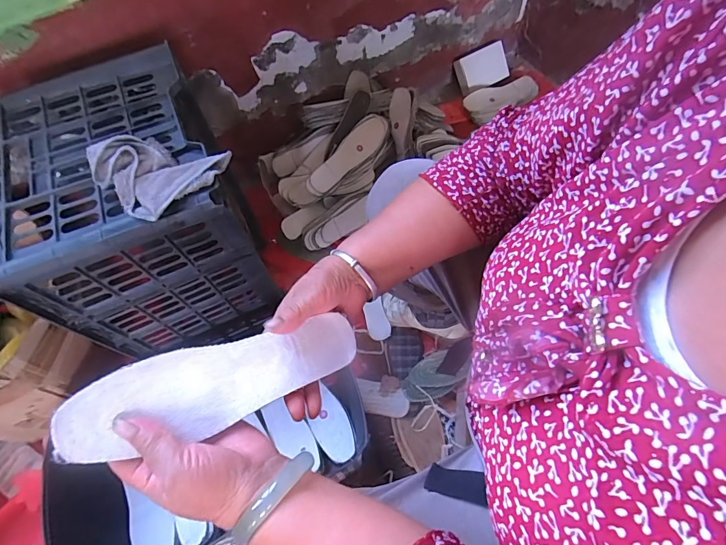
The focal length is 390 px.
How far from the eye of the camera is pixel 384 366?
81.2cm

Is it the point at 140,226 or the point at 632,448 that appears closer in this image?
the point at 632,448

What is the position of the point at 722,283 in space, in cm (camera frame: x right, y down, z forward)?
(15.4, 0.5, 16.7)

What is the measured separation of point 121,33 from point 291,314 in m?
0.679

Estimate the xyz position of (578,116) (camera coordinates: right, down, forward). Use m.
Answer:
(0.144, -0.104, 0.259)

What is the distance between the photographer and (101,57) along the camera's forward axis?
0.689 meters

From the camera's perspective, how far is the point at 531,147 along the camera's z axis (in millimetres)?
323

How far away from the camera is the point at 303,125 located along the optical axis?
1.022 meters

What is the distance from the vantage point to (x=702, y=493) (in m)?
0.151

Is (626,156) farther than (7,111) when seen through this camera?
No

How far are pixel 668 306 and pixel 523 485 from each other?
130 millimetres

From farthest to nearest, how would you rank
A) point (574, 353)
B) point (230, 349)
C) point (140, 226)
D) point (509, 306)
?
1. point (140, 226)
2. point (230, 349)
3. point (509, 306)
4. point (574, 353)

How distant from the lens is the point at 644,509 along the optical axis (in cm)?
17.1

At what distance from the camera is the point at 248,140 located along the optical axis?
0.983 metres

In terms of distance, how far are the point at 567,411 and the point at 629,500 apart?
5.2cm

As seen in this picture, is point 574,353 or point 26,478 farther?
point 26,478

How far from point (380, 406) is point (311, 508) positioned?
1.685ft

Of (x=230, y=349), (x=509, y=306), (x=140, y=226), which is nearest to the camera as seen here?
(x=509, y=306)

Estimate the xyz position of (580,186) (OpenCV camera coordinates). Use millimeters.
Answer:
(148, -58, 264)

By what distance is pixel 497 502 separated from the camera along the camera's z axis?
25.1 centimetres

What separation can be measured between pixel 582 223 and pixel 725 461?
0.139 meters

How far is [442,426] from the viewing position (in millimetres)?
759

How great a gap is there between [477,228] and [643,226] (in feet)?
0.651
